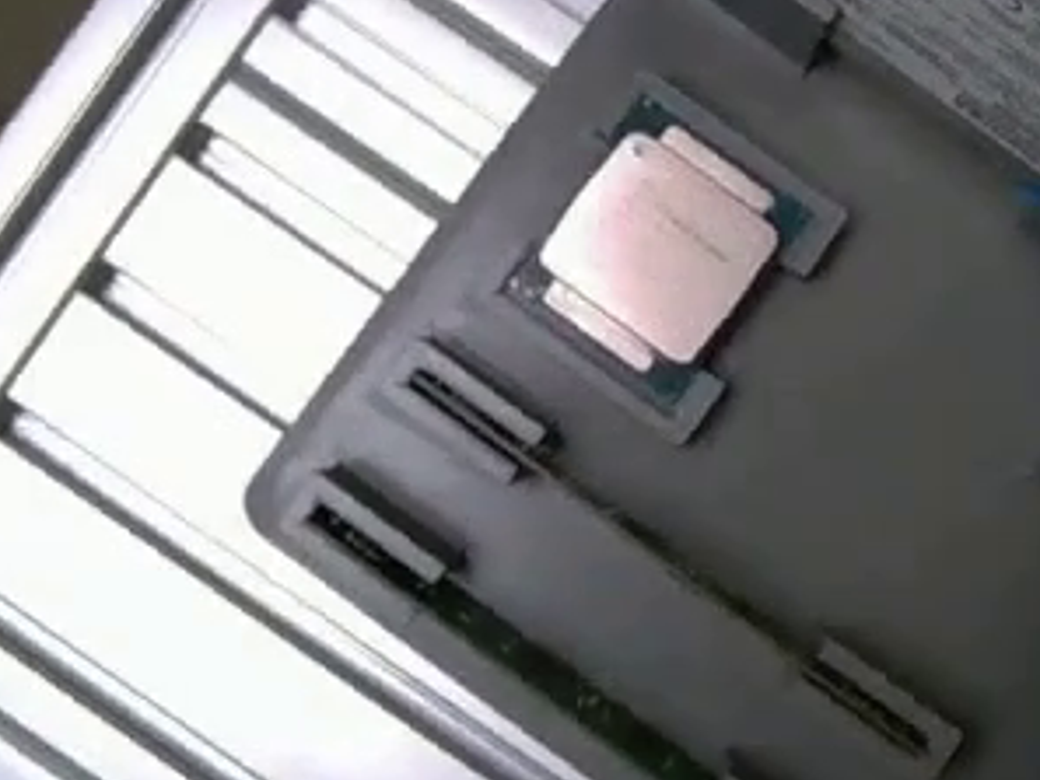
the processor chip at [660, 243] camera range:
0.305 m
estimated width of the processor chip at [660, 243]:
0.042 m
